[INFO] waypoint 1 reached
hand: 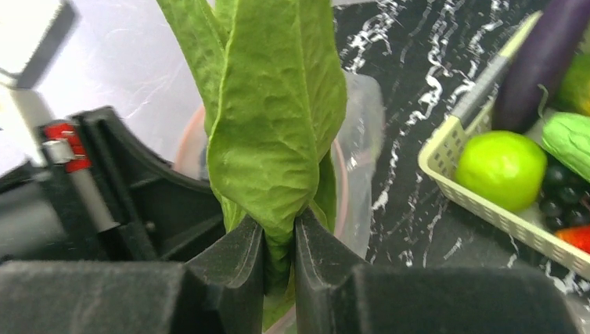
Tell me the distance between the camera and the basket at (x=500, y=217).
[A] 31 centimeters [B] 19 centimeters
A
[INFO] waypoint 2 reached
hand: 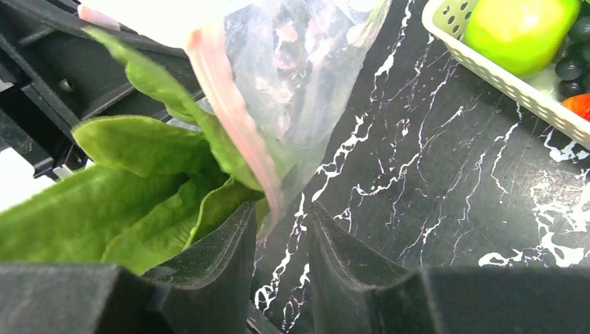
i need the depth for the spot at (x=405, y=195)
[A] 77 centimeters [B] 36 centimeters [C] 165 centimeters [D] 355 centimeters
B
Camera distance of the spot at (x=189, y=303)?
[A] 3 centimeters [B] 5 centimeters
B
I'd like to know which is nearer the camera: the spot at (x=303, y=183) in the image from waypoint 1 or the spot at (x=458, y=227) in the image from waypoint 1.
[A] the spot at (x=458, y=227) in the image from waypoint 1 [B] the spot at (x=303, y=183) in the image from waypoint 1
B
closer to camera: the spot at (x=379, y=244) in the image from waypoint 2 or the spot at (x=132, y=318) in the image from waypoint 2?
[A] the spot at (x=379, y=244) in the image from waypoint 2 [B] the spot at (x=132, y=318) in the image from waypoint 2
B
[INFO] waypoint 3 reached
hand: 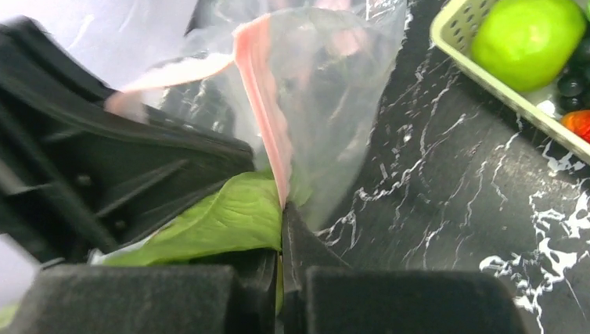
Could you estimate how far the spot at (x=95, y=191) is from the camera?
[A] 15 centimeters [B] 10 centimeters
A
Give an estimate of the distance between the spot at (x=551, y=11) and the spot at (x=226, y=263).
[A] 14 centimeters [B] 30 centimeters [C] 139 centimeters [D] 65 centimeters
B
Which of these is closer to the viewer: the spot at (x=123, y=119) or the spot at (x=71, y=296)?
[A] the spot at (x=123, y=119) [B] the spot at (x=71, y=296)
B
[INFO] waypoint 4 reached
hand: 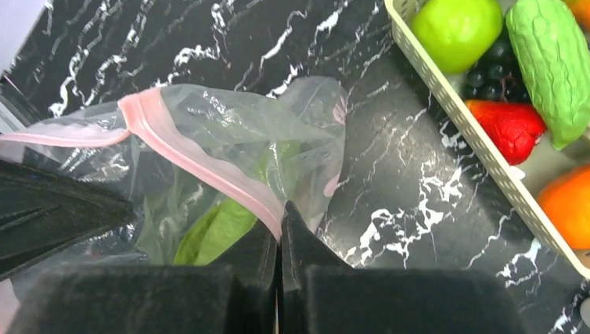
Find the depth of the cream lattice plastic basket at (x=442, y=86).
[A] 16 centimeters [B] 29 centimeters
B
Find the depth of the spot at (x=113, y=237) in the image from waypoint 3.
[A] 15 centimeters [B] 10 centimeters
A
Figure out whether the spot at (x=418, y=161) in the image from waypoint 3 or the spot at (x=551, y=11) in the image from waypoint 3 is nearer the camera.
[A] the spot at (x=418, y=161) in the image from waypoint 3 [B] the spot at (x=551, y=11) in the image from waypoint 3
B
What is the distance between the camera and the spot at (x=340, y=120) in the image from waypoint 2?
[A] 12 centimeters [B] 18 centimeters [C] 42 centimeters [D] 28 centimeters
C
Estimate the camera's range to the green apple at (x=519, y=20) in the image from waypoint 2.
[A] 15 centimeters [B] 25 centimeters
B
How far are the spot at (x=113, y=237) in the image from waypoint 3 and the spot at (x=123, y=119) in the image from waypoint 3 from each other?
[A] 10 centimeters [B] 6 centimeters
B
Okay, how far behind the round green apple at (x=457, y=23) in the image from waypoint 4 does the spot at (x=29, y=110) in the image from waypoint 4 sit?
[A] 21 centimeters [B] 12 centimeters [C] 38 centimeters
A
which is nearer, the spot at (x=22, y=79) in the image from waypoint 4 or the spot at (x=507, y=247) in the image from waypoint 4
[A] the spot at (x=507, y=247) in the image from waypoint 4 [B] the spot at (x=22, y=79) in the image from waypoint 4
A
